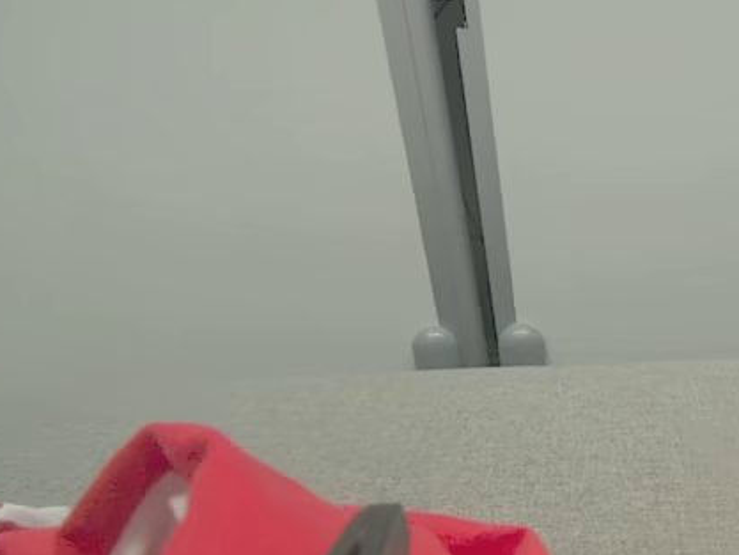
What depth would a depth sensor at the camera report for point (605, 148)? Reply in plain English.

Measured from the camera, point (605, 148) is 65.8 cm away.

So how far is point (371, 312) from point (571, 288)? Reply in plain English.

The Euclidean distance from point (371, 312) to point (571, 288) measures 17.1 cm.

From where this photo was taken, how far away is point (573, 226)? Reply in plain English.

The range from the camera to point (573, 226) is 68.8 cm.

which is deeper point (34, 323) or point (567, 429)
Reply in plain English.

As for point (34, 323) and point (567, 429), the farther away is point (34, 323).

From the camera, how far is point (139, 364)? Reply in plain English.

Measured from the camera, point (139, 364) is 84.1 cm away.

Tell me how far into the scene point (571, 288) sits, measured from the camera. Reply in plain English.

By my estimate, point (571, 288) is 71.0 cm from the camera.

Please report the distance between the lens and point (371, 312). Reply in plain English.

Along the camera's viewing axis, point (371, 312) is 76.6 cm out.

